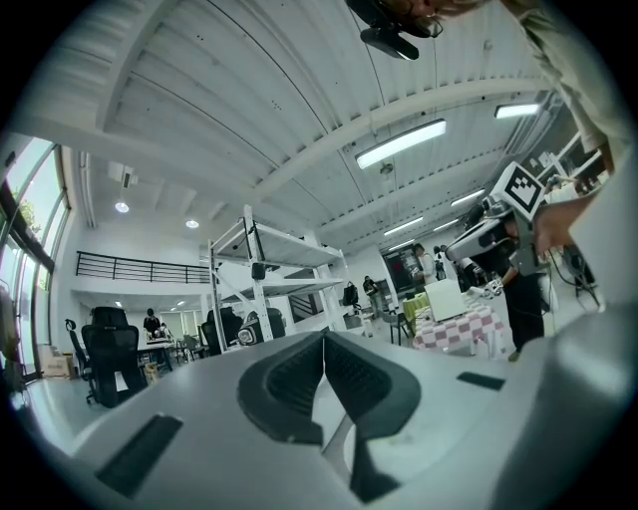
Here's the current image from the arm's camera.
d_depth(the spot at 433,184, the spot at 219,333) ... 5.2 feet
d_depth(the spot at 299,210, the spot at 355,146) ... 3.6 feet
d_depth(the spot at 342,220, the spot at 212,336) ... 6.4 feet
the spot at 383,196 z-depth ... 9.7 feet
the spot at 355,146–the spot at 299,210 distance ... 4.9 feet
